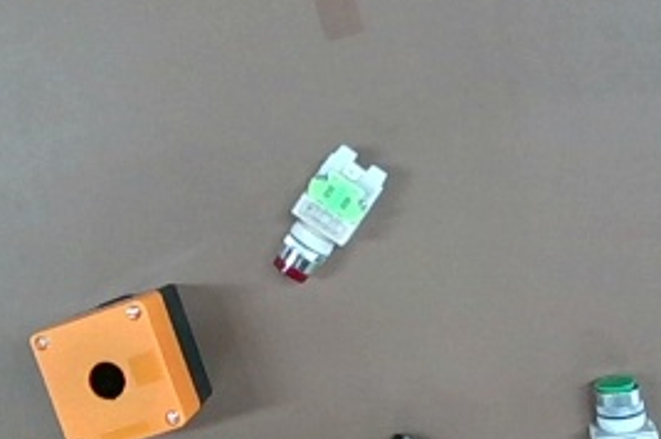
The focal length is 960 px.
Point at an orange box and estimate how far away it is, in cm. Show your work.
Pixel: (124, 373)
Opposite edges: (49, 397), (196, 346)
Size in the image = sqrt((196 - 49)**2 + (397 - 346)**2) = 156 px
Real size ~ 8.9 cm
Distance from the camera = focal length * real size / size in the image = 960 * 8.9 / 156 = 54.8 cm
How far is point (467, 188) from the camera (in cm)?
57.8
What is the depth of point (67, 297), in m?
0.602
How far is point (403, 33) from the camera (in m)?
0.572
